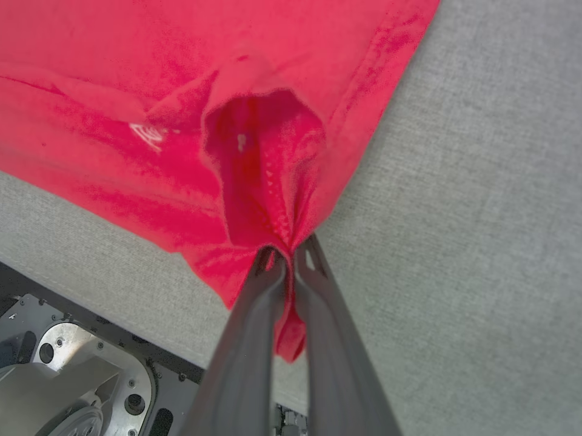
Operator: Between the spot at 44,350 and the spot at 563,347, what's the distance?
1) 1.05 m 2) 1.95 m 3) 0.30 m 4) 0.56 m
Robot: 4
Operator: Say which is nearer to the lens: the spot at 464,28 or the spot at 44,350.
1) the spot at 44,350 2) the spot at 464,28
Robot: 2
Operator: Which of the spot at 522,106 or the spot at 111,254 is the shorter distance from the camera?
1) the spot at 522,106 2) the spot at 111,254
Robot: 1
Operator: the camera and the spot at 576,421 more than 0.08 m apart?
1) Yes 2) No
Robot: 1
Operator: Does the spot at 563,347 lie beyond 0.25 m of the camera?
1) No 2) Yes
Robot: 1
